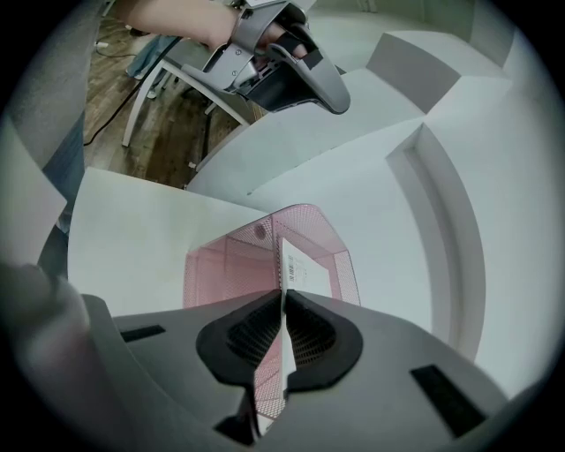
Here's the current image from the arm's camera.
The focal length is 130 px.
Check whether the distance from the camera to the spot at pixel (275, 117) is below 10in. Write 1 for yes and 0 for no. 0
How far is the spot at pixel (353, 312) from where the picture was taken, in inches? Maybe 2.7in.
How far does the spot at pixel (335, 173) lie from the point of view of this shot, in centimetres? Somewhere near 53.6cm.
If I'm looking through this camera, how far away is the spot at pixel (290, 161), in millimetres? The depth is 463mm.
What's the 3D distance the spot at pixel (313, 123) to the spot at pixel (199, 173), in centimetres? My estimate is 81.7cm.
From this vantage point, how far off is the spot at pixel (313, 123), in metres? The camera is 0.433m from the spot at pixel (313, 123).
